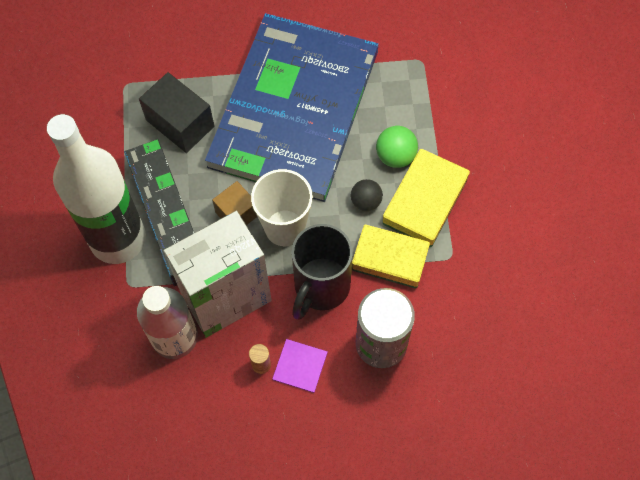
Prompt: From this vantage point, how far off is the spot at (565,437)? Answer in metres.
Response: 1.22 metres.

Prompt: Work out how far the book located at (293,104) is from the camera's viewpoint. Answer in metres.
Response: Roughly 1.38 metres.

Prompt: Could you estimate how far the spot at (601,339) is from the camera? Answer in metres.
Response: The spot at (601,339) sits about 1.27 metres away.

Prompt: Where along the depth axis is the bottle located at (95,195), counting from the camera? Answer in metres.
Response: Roughly 1.13 metres.

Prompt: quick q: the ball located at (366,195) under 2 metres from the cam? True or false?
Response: True.

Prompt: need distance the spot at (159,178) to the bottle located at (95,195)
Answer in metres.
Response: Approximately 0.19 metres.

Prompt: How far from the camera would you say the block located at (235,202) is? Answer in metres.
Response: It's 1.30 metres away.

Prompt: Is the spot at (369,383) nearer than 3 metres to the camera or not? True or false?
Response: True.

